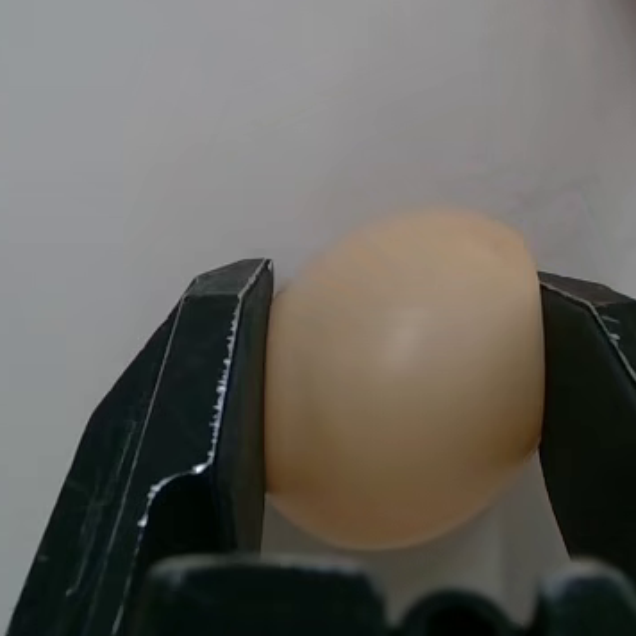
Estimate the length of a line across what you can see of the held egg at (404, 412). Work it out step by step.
True size ≈ 4.1 cm
Edges: (404, 215), (404, 545)
Apparent size = 545 - 215 = 330 px
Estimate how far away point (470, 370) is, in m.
0.079
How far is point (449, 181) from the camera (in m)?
0.119
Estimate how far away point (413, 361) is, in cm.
7.8
